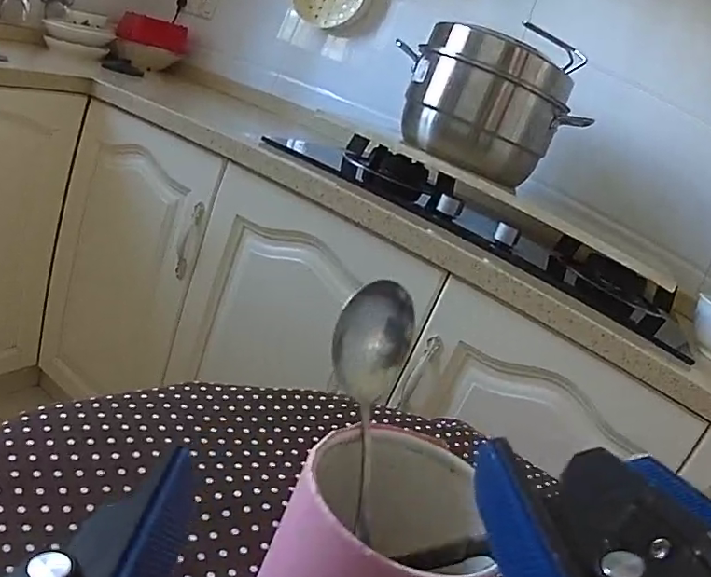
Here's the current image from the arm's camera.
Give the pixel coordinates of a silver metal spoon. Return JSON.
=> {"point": [372, 338]}
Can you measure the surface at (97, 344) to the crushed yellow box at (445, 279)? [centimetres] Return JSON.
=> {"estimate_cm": null}
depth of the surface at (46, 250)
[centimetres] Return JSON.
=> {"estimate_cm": 111.9}
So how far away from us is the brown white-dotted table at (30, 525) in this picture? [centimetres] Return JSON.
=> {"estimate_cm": 22.3}
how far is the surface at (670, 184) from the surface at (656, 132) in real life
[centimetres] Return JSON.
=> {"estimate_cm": 11.3}
